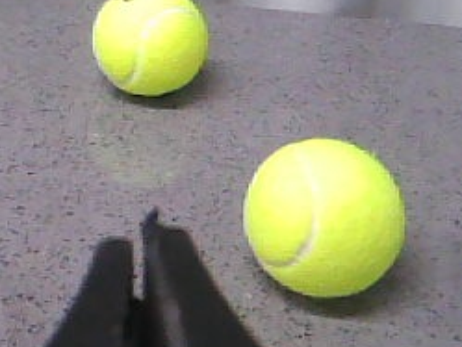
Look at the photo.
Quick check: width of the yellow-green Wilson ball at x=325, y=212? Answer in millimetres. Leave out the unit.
65

